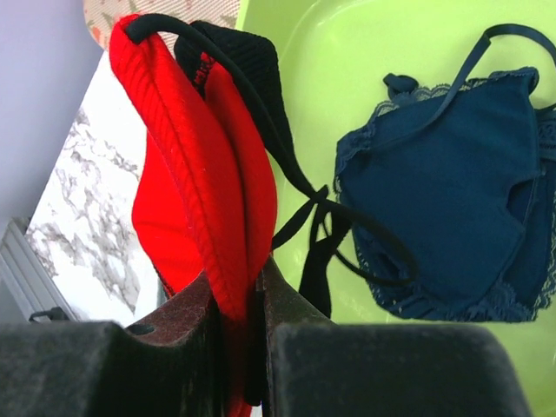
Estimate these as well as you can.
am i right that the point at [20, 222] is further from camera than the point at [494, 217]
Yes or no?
Yes.
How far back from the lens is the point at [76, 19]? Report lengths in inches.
19.8 inches.
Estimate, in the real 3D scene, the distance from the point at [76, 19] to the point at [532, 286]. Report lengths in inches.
23.3 inches.
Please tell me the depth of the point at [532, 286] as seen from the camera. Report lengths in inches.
8.4 inches.
